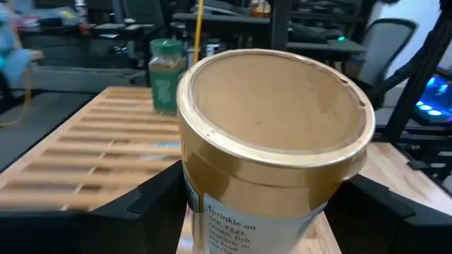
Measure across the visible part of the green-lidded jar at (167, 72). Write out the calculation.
Actual size ~ 10.9 cm
Endpoints: (167, 39), (167, 113)
Apparent size = 113 - 39 = 74 px
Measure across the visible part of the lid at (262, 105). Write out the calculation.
Actual size ~ 6.2 cm
Endpoints: (179, 90), (373, 125)
Apparent size = sqrt((373 - 179)**2 + (125 - 90)**2) = 197 px
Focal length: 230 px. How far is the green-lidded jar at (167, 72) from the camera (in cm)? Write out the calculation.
Depth = focal length * actual size / apparent size = 230 * 10.9 / 74 = 33.9 cm
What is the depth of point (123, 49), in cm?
298.8
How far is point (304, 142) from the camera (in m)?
0.103
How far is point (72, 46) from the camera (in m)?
2.865
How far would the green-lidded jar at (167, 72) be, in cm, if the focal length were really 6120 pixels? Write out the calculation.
Depth = focal length * actual size / apparent size = 6120 * 10.9 / 74 = 901.5 cm
